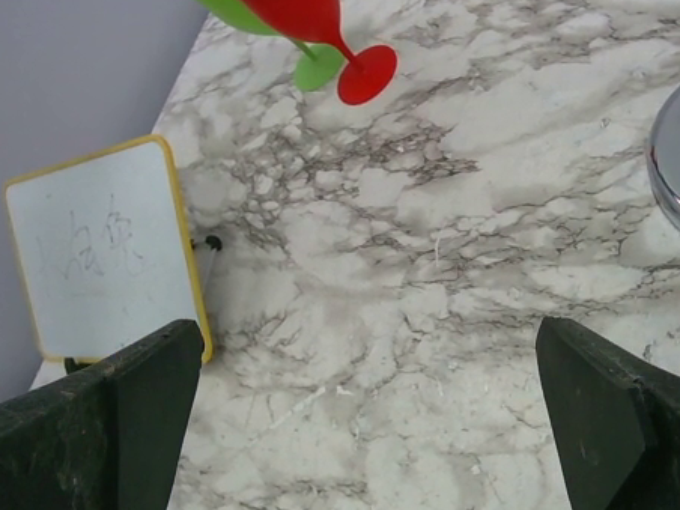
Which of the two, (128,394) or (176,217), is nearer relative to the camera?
(128,394)

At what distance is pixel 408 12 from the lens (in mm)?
619

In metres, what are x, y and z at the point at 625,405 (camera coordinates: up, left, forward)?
(-0.025, -0.046, 0.092)

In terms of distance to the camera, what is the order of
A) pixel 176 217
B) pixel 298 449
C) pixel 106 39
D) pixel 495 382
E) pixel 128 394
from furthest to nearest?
pixel 106 39 > pixel 176 217 > pixel 298 449 > pixel 495 382 > pixel 128 394

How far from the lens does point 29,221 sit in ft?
2.239

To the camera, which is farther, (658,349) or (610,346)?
(658,349)

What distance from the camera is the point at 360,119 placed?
595 millimetres

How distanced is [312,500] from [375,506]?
5.8 cm

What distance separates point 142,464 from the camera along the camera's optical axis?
11.6 centimetres

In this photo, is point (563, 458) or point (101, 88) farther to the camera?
point (101, 88)

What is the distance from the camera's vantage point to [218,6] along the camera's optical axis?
57.4 centimetres

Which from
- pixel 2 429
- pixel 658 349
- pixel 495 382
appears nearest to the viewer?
pixel 2 429

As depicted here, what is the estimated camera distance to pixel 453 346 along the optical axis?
424 mm

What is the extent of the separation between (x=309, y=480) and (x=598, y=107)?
0.359m

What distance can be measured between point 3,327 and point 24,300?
4.1cm

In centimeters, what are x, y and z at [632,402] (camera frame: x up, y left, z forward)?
(-2.3, -4.6, 8.9)

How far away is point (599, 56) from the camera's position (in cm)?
44.8

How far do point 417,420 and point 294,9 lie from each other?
0.355 m

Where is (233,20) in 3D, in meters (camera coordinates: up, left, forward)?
(0.228, 0.102, 0.585)

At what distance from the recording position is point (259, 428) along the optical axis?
50.9 cm

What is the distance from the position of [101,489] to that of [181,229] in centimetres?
45.0

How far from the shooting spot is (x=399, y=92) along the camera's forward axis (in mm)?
575

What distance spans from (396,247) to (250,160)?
10.13 inches
